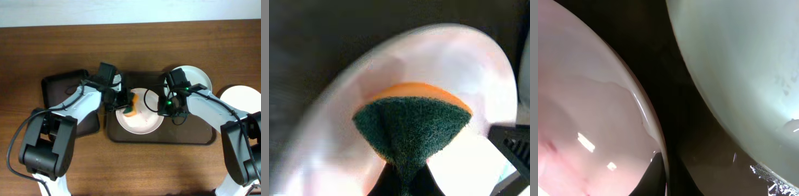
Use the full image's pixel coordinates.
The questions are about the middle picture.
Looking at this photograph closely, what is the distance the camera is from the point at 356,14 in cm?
8.2

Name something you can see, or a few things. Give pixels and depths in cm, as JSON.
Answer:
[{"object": "sponge", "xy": [410, 122], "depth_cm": 7.7}, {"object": "plate", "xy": [451, 60], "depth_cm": 11.7}]

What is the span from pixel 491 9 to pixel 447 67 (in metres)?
0.06

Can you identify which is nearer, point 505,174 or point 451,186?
point 451,186

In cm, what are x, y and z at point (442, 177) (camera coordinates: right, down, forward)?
(3.9, 7.1, 15.6)

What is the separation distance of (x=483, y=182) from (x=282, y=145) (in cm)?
18.5

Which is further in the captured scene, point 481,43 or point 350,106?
point 481,43

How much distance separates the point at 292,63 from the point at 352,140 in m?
0.05

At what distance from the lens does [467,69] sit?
12.9 cm

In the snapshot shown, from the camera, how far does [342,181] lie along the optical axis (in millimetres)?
107

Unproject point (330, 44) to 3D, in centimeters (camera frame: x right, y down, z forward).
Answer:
(-3.0, -2.4, 8.0)

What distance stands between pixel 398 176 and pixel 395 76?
5.5cm

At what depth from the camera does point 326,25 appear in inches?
3.04

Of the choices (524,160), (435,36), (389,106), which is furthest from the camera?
(524,160)

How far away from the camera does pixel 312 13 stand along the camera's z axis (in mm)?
73

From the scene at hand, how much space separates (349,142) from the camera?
102 mm

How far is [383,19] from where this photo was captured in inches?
3.50

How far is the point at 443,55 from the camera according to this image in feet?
0.36
